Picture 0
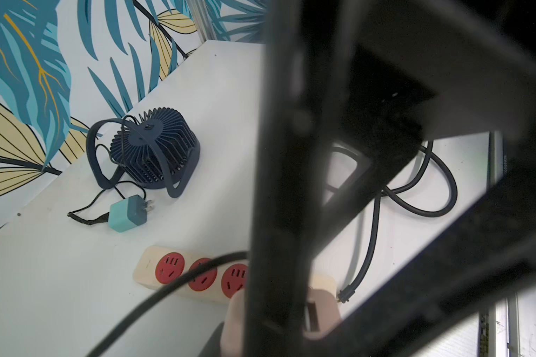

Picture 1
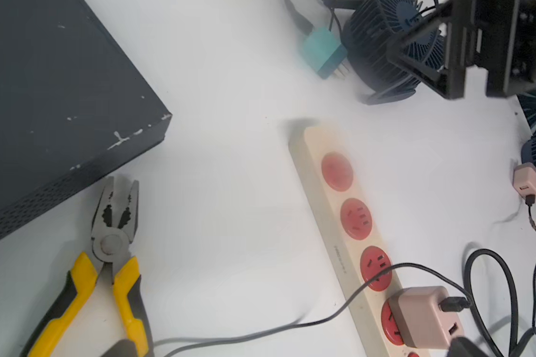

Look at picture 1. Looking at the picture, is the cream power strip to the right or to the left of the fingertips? right
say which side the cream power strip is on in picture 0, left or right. left
